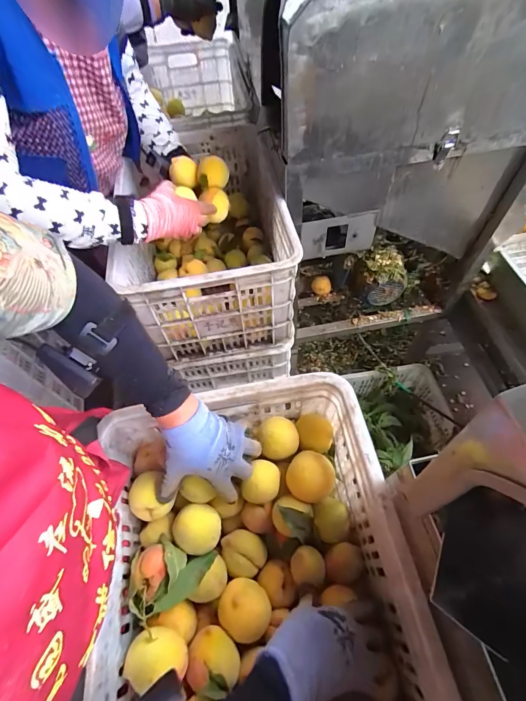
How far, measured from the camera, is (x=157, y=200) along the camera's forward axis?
58.5 centimetres

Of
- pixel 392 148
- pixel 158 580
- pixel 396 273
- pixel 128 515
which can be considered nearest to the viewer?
pixel 158 580

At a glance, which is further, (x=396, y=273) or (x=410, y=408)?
(x=410, y=408)

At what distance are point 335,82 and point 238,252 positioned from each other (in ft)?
1.513

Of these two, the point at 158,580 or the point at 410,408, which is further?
the point at 410,408

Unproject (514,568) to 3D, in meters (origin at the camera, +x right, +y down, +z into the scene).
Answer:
(0.215, 0.186, 0.291)

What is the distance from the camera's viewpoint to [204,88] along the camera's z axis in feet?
3.858

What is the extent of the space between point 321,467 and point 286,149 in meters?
0.549

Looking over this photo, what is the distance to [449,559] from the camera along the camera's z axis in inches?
11.72

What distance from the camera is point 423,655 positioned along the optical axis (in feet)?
1.123

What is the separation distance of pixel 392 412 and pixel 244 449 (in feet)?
3.501

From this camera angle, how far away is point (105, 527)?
0.990 ft

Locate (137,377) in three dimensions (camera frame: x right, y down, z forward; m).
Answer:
(-0.144, 0.031, 0.388)

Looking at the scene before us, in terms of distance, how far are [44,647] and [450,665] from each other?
1.141 ft

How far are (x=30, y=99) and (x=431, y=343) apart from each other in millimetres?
1659

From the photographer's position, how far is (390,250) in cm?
110.9

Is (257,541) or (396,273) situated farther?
(396,273)

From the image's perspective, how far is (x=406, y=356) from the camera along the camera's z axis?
166.8 centimetres

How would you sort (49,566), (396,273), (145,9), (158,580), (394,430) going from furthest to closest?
1. (394,430)
2. (396,273)
3. (145,9)
4. (158,580)
5. (49,566)

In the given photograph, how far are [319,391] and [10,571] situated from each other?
1.314 ft

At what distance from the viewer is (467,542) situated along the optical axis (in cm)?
30.1

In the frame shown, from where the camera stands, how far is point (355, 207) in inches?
32.26

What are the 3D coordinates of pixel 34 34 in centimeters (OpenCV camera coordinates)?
(-30.0, -41.5, 44.7)
